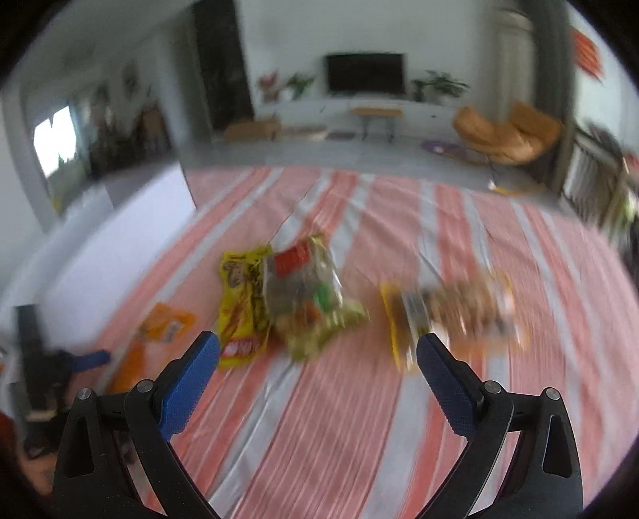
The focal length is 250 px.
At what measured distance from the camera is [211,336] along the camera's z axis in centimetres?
10.4

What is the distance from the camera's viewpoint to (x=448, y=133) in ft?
6.333

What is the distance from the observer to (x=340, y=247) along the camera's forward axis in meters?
0.283

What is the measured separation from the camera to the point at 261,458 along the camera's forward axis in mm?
132

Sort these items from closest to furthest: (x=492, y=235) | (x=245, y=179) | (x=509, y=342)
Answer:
(x=509, y=342), (x=492, y=235), (x=245, y=179)

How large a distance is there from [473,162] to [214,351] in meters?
2.376

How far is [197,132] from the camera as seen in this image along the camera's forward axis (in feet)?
10.023

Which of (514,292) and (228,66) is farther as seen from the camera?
(228,66)

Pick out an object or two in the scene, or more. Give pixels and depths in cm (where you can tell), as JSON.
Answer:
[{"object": "yellow packet", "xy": [240, 304], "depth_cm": 21.7}, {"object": "chicken pack", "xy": [160, 331], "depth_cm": 21.8}, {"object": "orange-brown packet", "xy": [455, 311], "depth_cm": 17.9}, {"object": "clear bag", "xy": [308, 292]}]

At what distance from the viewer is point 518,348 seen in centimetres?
16.1

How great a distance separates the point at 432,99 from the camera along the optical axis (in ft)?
6.258

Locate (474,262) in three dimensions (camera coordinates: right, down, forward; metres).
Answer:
(0.184, -0.002, 0.244)

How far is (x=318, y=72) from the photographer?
83.33 inches

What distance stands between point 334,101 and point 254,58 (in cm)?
120.9

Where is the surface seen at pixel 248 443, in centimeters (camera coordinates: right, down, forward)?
(-4.9, 13.2, 14.1)

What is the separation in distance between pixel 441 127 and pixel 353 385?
2578mm

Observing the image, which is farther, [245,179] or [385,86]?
[385,86]

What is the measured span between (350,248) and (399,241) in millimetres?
60
